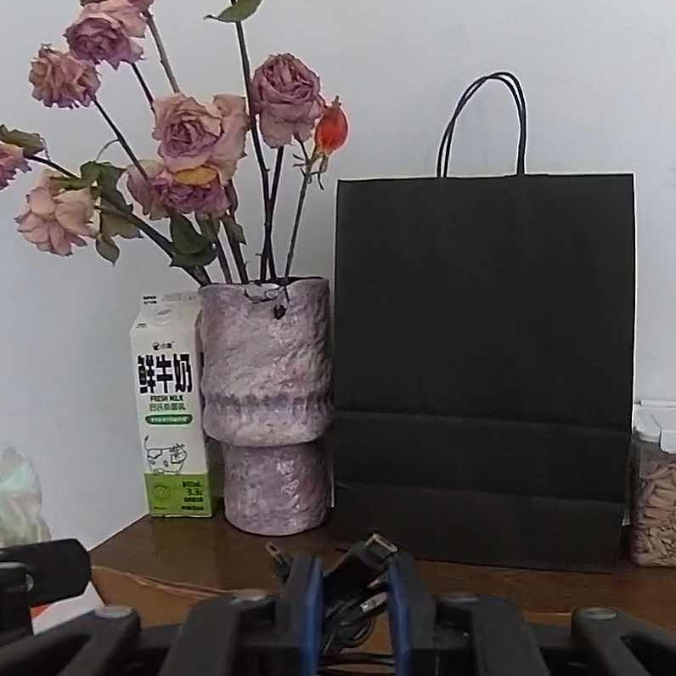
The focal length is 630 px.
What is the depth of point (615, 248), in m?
0.439
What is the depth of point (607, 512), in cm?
48.7
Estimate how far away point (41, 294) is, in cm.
76.9
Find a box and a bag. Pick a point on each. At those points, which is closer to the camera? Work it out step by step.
Box: pixel (176, 455), depth ≈ 63.3 cm
Bag: pixel (482, 298), depth ≈ 49.7 cm
Compare the depths: 49.7 < 63.3
Answer: bag
